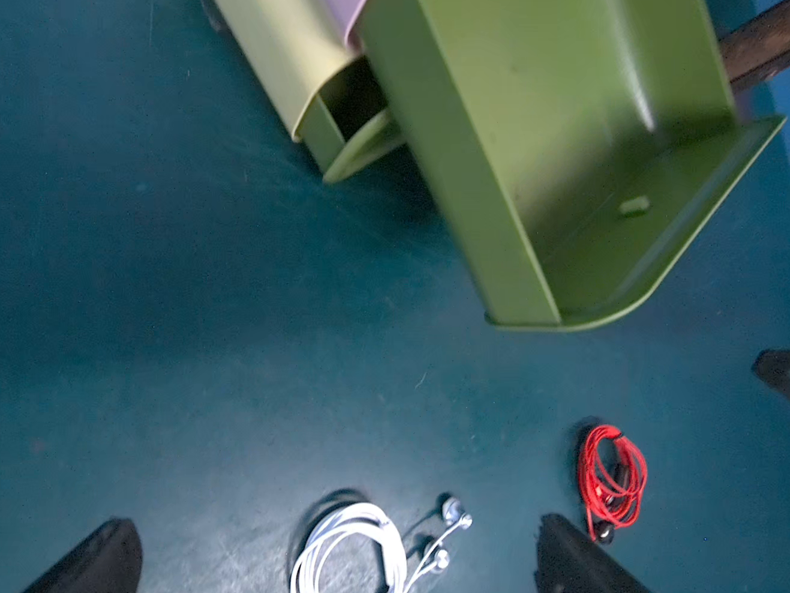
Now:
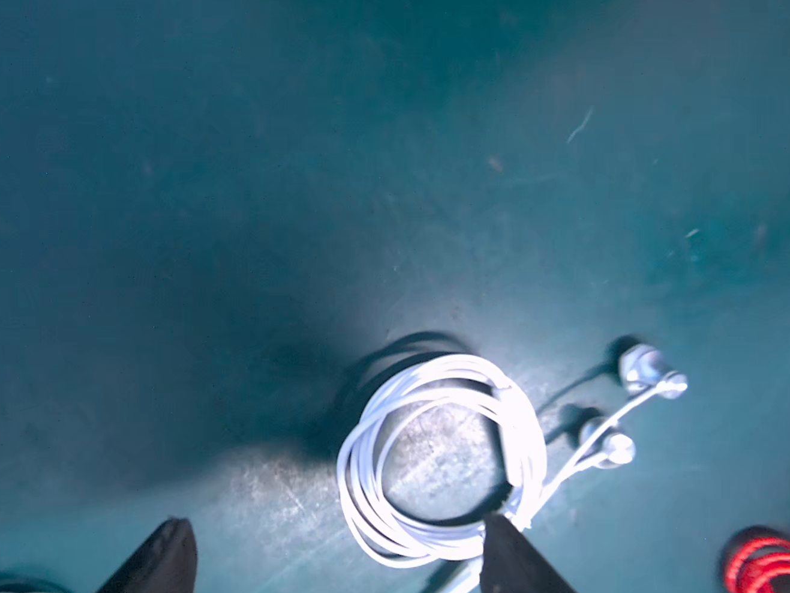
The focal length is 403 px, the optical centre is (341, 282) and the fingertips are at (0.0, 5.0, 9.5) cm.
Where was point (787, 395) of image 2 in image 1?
[522, 527]
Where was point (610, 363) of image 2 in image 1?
[438, 508]
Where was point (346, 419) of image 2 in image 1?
[297, 545]
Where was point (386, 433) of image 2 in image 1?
[321, 553]
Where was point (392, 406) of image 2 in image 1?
[325, 535]
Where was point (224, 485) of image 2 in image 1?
[217, 592]
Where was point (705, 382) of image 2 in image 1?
[483, 519]
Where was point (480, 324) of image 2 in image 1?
[373, 484]
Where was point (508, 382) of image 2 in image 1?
[387, 519]
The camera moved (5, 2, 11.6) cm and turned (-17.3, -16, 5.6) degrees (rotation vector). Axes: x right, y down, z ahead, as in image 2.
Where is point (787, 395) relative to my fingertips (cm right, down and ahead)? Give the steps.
Match in image 1: (522, 527)
Lens distortion: small
Corrected for the turn = (522, 527) rotated by (17.3, 16, -5.6) degrees = (664, 386)
Parallax in x = 664 - 787 = -123 px
Pixels from centre = 664 - 341 = 323 px
Depth = (focal length * move right - pixels from centre * move ahead) / parallax = (403 * 5 - 323 * 11.6) / (-123) = (2015 - 3746.8) / (-123) = -1731.8 / (-123) = 14.1 cm
Right of the camera: about 15.7 cm
Down from the camera: about 3.6 cm
Offset = (right, down, depth) - fingertips = (15.7, 3.6, 14.1) - (0.0, 5.0, 9.5) = (15.7, -1.4, 4.6) cm
If I closed now, would that point be between the fingertips? no
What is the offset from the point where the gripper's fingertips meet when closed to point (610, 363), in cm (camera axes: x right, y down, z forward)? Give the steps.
Match in image 1: (438, 508)
Lens distortion: small
Corrected for the turn = (438, 508) rotated by (17.3, 16, -5.6) degrees = (567, 368)
Parallax in x = 567 - 610 = -43 px
Pixels from centre = 567 - 341 = 226 px
Depth = (focal length * move right - pixels from centre * move ahead) / parallax = (403 * 5 - 226 * 11.6) / (-43) = (2015 - 2621.6) / (-43) = -606.6 / (-43) = 14.1 cm
Right of the camera: about 9.5 cm
Down from the camera: about 2.6 cm
Offset = (right, down, depth) - fingertips = (9.5, 2.6, 14.1) - (0.0, 5.0, 9.5) = (9.5, -2.4, 4.6) cm
If I closed now, would that point be between the fingertips? no
